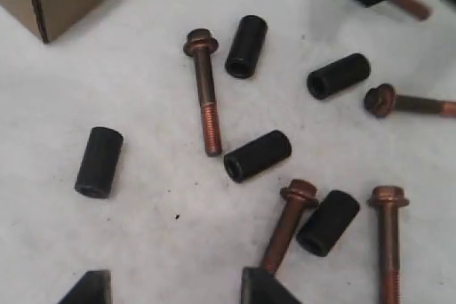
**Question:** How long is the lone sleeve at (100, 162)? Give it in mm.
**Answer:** Approximately 35mm.

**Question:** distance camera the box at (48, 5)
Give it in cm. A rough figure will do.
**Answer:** Approximately 22cm.

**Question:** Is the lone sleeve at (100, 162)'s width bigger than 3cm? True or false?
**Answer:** False.

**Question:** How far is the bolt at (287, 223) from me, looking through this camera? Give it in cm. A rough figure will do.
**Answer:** Approximately 22cm.

